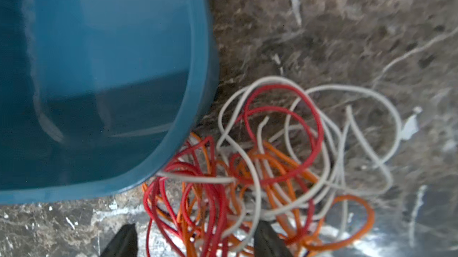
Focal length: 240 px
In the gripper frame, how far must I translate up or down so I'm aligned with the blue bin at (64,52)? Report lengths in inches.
Move 1.5 in up.

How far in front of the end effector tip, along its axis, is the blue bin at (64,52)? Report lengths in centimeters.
Estimated 10.6 cm.

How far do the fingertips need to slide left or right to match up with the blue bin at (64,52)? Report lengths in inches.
Looks like 3.6 in left.

